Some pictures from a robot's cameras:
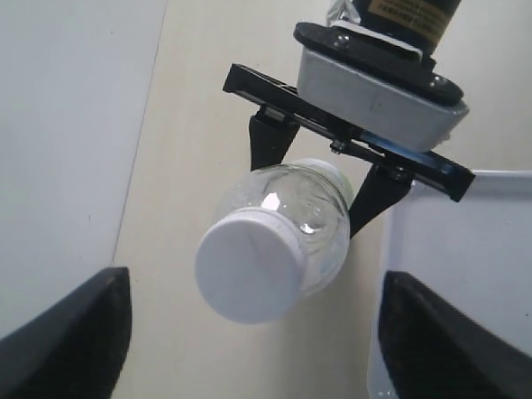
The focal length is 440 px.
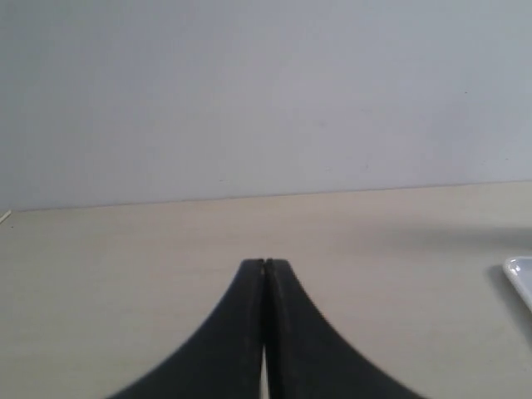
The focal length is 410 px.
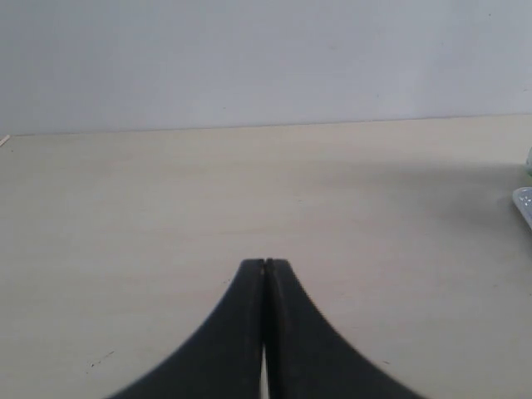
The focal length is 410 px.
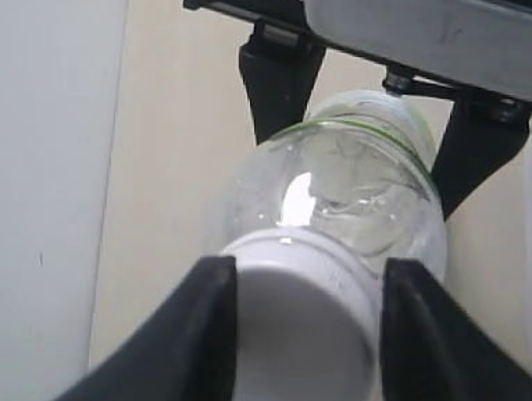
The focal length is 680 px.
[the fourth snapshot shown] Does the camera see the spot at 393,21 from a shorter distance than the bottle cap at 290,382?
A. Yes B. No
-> B. No
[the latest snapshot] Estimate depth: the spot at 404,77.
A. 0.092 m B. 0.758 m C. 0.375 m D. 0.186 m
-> D. 0.186 m
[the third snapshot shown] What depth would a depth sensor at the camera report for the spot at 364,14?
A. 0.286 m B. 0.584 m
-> B. 0.584 m
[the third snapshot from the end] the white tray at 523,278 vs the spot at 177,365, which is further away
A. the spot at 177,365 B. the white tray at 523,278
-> B. the white tray at 523,278
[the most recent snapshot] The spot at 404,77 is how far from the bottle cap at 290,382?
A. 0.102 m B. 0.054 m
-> A. 0.102 m
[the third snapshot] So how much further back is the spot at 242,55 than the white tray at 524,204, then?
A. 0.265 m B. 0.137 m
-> B. 0.137 m
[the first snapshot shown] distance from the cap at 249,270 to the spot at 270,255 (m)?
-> 0.009 m
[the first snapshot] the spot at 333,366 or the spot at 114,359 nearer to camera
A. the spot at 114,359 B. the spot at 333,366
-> A. the spot at 114,359
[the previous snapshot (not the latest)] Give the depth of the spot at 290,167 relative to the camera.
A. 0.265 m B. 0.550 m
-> B. 0.550 m
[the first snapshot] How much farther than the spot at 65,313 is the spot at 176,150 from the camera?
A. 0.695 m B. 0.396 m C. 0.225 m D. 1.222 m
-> B. 0.396 m
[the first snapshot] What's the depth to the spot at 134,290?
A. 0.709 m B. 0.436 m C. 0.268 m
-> B. 0.436 m
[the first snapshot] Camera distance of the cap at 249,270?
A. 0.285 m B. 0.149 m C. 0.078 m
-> B. 0.149 m
